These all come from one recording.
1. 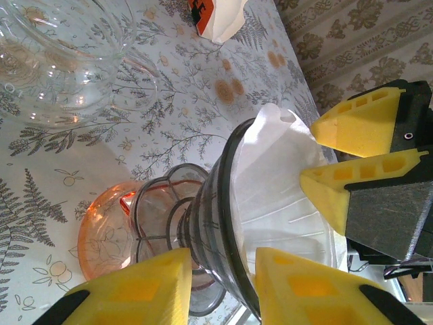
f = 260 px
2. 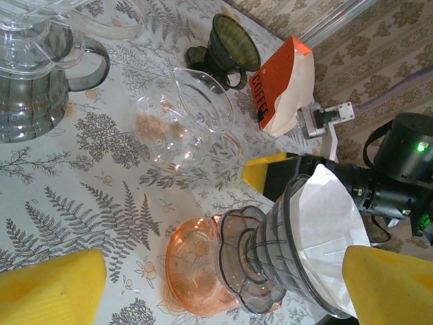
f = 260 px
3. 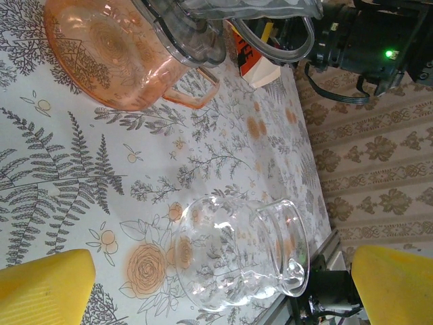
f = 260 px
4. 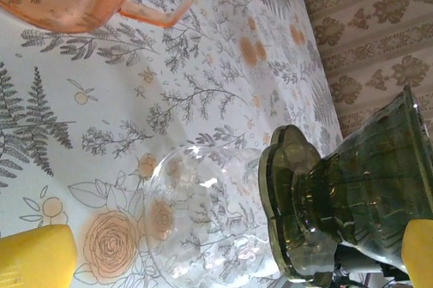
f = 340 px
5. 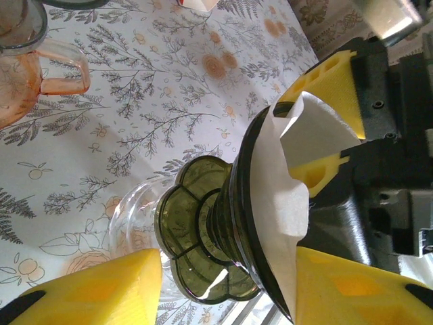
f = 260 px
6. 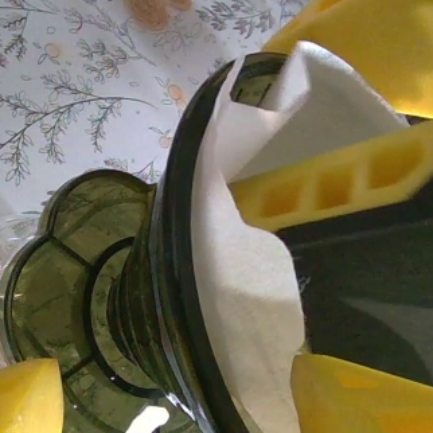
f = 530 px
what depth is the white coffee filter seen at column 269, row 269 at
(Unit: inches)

approximately 3.4 in

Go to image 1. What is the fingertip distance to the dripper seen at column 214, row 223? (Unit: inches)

approximately 0.6 in

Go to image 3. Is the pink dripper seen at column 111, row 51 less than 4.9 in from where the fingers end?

no

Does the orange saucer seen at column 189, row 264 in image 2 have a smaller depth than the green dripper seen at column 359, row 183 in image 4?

no

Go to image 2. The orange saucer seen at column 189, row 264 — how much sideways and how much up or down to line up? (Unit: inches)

left: 1.4 in and down: 6.4 in

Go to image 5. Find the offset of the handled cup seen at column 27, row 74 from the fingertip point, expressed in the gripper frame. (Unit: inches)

left: 5.5 in, up: 1.9 in and forward: 4.9 in

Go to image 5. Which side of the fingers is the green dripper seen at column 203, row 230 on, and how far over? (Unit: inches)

left: 0.5 in

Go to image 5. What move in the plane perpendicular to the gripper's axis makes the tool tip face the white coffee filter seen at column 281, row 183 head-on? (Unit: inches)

right: 0.7 in and up: 1.1 in

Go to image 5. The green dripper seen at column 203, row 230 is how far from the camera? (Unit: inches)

approximately 6.4 in

